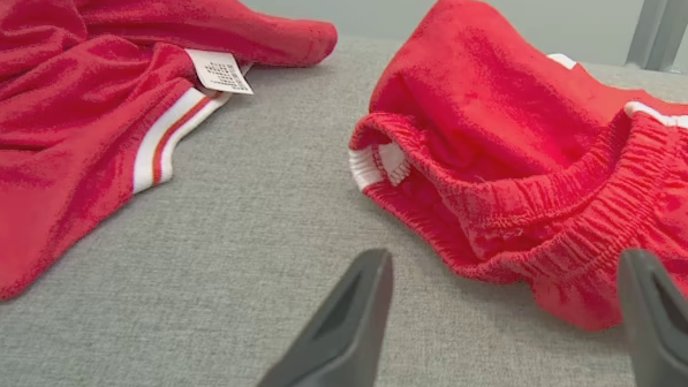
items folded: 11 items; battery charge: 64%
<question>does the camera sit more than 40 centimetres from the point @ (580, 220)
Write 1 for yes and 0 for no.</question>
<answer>0</answer>
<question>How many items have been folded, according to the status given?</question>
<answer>11 items</answer>
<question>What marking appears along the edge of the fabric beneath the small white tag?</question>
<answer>The edge bears a white band with a red stripe running along it.</answer>
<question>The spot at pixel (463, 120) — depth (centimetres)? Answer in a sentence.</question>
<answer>The range from the camera to the spot at pixel (463, 120) is 22.9 centimetres.</answer>
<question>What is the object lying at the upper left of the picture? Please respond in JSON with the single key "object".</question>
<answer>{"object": "red garment"}</answer>
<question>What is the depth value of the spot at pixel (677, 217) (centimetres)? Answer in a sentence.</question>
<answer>The camera is separated from the spot at pixel (677, 217) by 16.6 centimetres.</answer>
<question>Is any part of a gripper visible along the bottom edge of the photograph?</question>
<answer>Yes, it is.</answer>
